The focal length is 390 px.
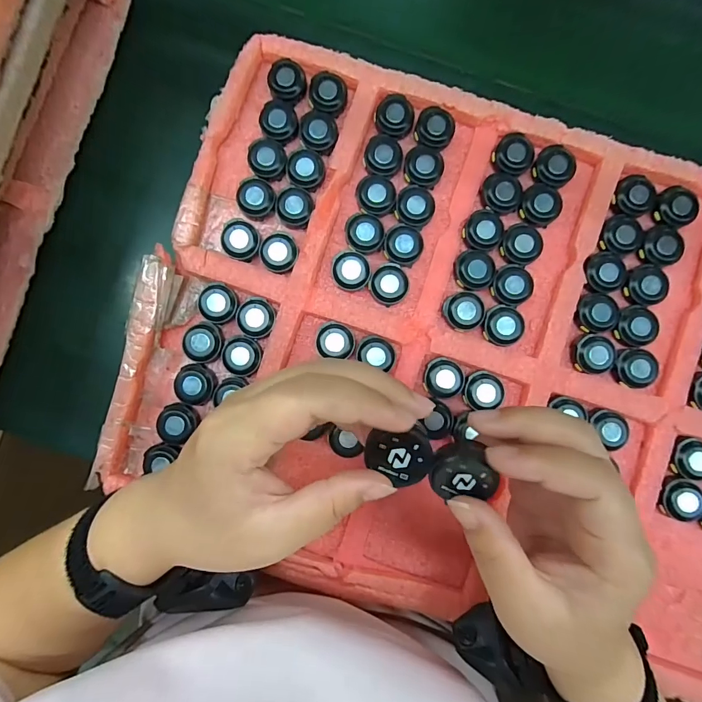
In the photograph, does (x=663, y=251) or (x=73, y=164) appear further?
(x=73, y=164)

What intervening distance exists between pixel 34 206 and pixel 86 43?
0.455 ft

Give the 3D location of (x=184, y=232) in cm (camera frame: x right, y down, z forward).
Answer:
(-12.7, -9.0, 30.1)

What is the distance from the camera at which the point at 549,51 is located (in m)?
0.97

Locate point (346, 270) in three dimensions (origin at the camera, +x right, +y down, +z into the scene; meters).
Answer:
(-0.004, -0.060, 0.296)

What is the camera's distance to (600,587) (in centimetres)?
15.7

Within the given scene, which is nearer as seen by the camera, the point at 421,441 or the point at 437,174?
the point at 421,441

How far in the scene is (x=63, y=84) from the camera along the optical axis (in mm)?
314

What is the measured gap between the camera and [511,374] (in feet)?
0.96

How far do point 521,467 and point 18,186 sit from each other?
1.321 ft

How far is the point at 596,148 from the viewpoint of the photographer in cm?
29.6

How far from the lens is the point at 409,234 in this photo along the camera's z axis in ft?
0.98

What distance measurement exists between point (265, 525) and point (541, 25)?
126.0 cm

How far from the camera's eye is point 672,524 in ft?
0.97

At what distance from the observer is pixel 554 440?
0.17 m

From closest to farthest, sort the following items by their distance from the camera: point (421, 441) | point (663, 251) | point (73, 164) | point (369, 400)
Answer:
point (369, 400) < point (421, 441) < point (663, 251) < point (73, 164)

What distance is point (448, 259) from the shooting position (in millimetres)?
304

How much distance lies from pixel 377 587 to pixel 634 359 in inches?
9.88

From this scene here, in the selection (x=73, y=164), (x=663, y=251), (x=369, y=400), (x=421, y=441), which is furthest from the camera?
(x=73, y=164)

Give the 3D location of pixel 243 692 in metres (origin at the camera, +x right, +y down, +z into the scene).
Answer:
(-0.050, 0.157, 0.181)

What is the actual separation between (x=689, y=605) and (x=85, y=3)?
2.153ft

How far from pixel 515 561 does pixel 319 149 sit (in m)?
0.30
